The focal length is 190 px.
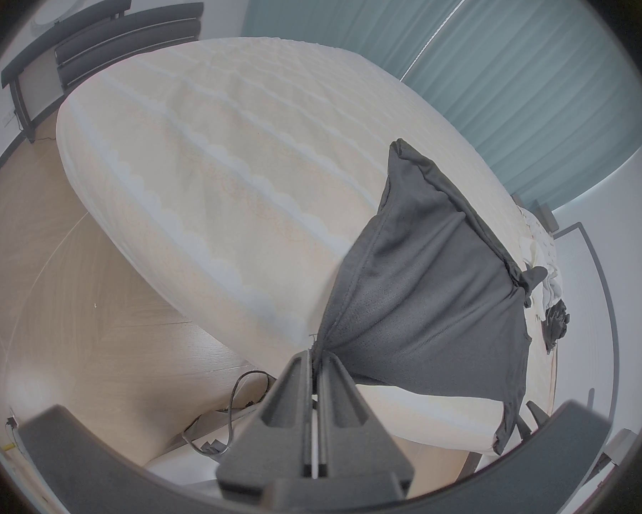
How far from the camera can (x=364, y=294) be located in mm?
137

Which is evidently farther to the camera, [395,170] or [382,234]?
[395,170]

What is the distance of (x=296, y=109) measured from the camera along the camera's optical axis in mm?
216

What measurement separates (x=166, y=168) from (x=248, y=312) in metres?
0.137

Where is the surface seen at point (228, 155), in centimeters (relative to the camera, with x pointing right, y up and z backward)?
(-8.3, 9.3, -14.5)

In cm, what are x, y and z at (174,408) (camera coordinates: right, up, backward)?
(-41.9, -43.8, -34.2)

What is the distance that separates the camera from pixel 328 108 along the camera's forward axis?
9.88 inches

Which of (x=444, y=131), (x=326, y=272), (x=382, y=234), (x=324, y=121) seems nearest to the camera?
(x=326, y=272)

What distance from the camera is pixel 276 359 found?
0.116 meters

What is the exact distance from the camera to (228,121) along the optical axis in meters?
0.159

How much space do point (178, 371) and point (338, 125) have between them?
0.742 m

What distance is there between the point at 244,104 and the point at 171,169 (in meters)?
0.140

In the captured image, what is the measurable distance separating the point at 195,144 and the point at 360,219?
0.173 m

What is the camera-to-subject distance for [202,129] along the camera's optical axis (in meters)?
0.142

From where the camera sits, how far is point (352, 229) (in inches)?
6.57

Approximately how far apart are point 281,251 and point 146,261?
0.332 ft

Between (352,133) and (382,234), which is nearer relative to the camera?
(382,234)

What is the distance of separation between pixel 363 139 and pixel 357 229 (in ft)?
0.559

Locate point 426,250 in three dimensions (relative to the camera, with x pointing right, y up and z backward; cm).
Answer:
(11.1, 0.7, -18.0)

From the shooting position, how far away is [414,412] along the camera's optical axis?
0.448ft

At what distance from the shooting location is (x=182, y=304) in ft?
0.350

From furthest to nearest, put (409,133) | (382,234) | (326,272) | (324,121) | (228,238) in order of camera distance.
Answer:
1. (409,133)
2. (324,121)
3. (382,234)
4. (326,272)
5. (228,238)

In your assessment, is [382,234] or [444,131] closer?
[382,234]
